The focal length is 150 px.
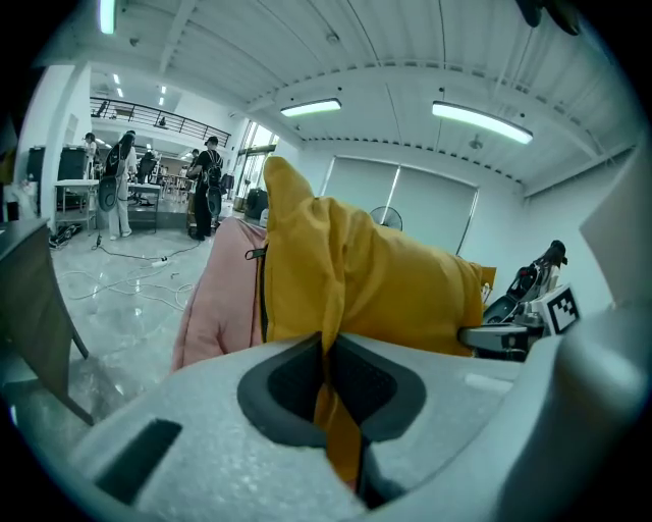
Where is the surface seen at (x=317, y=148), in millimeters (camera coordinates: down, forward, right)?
(-3053, 3809, -228)

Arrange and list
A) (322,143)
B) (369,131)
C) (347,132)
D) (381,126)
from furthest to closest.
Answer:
(322,143) > (347,132) > (369,131) > (381,126)

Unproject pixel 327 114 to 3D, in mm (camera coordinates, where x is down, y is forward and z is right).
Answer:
(-2823, 2410, 42)

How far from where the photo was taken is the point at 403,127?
2111mm

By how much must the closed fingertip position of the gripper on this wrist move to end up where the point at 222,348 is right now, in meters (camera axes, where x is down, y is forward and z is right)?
(0.170, 0.190, -0.258)

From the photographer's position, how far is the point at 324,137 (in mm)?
3448

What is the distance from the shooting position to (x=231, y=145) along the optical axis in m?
4.832

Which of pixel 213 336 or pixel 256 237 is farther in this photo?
pixel 256 237

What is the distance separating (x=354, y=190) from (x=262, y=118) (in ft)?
9.198

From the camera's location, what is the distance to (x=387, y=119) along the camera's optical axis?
6.753ft

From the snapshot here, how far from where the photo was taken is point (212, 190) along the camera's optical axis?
198.0 cm

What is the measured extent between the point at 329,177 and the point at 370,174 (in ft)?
3.649

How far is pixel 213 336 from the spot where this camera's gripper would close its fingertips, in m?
0.336

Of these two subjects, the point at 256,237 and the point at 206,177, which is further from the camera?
the point at 206,177

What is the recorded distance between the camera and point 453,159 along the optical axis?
228.9 cm

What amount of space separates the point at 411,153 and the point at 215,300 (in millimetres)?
3987

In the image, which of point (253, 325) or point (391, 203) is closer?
point (253, 325)

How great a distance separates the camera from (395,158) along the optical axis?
114.85 inches

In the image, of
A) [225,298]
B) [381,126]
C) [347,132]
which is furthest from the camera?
[347,132]

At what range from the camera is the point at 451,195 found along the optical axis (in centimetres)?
257.4

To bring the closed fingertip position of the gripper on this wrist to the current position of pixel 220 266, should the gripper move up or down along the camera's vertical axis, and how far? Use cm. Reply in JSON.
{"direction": "up", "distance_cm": 2.7}

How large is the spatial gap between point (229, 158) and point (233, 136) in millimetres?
971

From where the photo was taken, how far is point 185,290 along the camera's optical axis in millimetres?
1166

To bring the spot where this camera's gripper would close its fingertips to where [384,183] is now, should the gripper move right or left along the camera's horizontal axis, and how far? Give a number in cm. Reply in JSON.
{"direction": "right", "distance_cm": 137.0}

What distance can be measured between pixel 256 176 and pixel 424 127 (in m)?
4.670

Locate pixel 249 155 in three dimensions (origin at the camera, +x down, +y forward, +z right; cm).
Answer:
(-360.2, 456.5, -271.9)

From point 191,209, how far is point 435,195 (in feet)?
16.800
